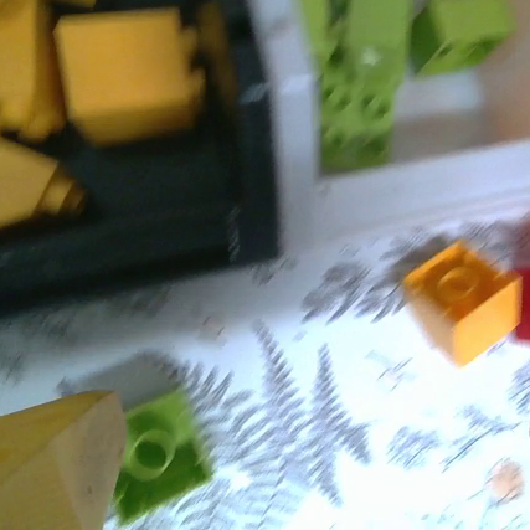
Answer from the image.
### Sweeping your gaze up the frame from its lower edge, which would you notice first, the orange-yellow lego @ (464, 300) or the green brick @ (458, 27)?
the orange-yellow lego

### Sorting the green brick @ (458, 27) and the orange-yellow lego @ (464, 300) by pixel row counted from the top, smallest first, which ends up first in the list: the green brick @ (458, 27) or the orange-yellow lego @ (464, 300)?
the green brick

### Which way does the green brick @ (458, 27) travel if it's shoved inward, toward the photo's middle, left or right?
left

